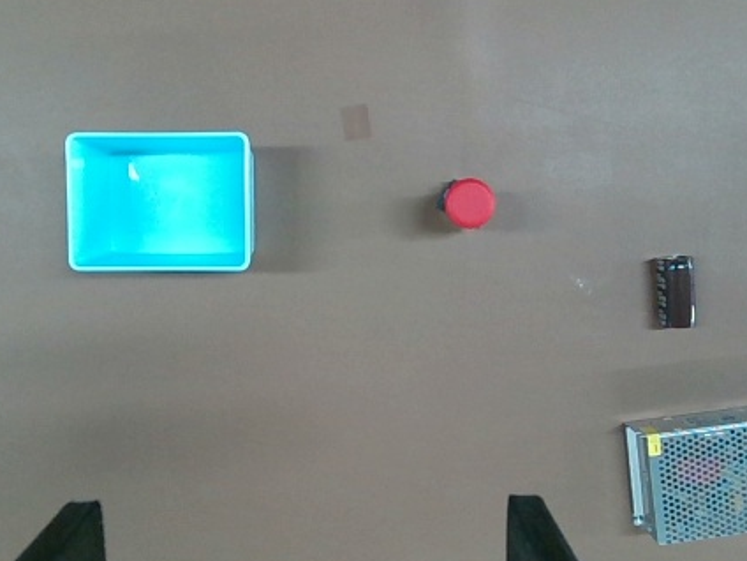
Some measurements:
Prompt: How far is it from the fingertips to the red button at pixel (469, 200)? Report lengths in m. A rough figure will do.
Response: about 0.39 metres

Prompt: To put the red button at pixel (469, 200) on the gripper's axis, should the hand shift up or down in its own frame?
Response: up

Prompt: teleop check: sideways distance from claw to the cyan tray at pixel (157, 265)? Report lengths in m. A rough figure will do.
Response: left 0.15 metres

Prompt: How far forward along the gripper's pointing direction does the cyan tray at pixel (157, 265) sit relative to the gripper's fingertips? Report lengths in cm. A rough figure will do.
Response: about 40 centimetres

